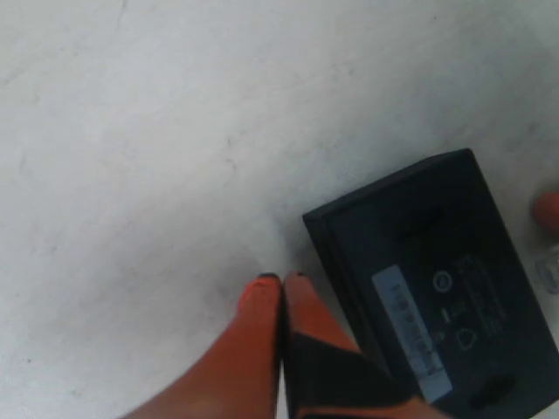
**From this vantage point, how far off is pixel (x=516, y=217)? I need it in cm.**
16.1cm.

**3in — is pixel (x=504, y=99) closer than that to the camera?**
Nope.

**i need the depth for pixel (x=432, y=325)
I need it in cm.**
12.7cm.

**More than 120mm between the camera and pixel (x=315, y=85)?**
Yep.

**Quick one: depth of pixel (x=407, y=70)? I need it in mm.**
157mm.

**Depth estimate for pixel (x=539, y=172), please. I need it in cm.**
16.5cm.

